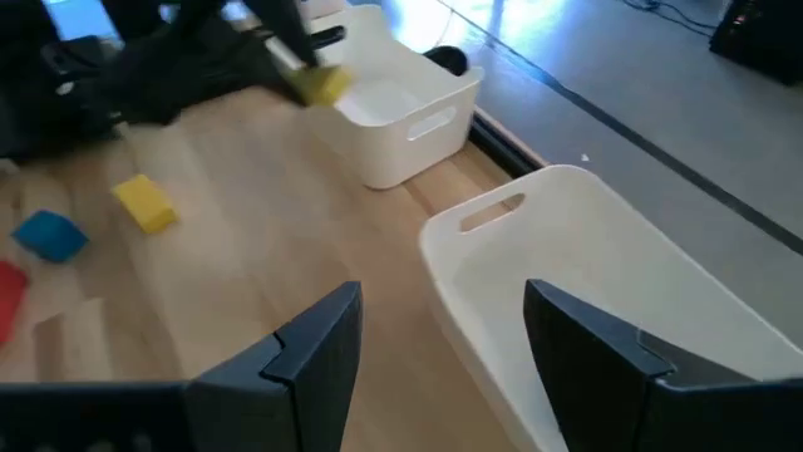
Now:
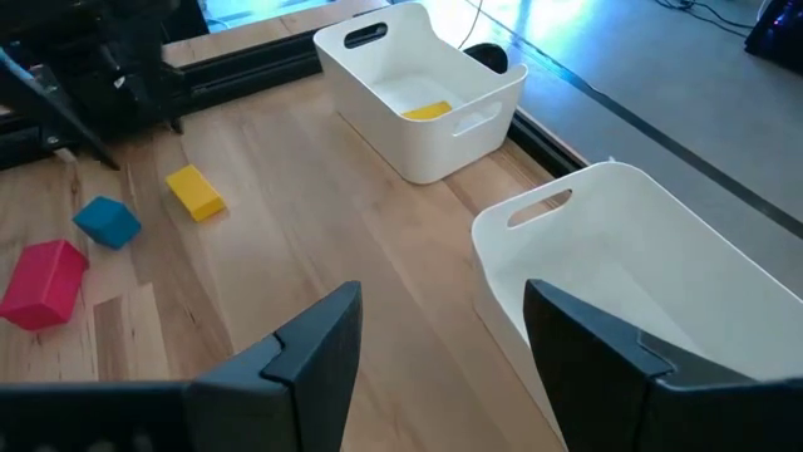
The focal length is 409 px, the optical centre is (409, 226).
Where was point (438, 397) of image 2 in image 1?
[393, 407]
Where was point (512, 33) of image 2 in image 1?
[486, 33]
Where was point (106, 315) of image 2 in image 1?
[45, 335]
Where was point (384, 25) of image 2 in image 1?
[342, 29]
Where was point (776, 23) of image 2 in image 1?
[737, 23]
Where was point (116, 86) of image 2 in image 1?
[59, 93]
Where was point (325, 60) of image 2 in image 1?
[280, 66]
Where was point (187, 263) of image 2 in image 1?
[136, 276]
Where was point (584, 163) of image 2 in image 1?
[540, 165]
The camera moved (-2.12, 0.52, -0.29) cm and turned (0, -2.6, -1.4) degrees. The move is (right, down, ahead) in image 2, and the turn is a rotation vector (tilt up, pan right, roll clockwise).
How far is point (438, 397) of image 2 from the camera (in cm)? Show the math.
Match in image 1: (393, 407)
Lens distortion: small
Corrected for the turn = (393, 407) rotated by (0, 2.6, 1.4) degrees = (407, 407)
Shift in x = 407 - 438 = -31 px
Pixels from centre = 407 - 409 = -2 px
Depth = (focal length · move right - pixels from centre · move ahead) / shift = (409 · (-2.12) - (-2) · (-0.29)) / (-31) = (-867.08 - 0.58) / (-31) = -867.66 / (-31) = 28.0 cm
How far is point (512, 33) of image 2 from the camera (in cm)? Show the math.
Match in image 1: (486, 33)
Lens distortion: small
Corrected for the turn = (486, 33) rotated by (0, 2.6, 1.4) degrees = (510, 33)
Shift in x = 510 - 512 = -2 px, too small to triangulate
Estimated depth ≈ 237.4 cm
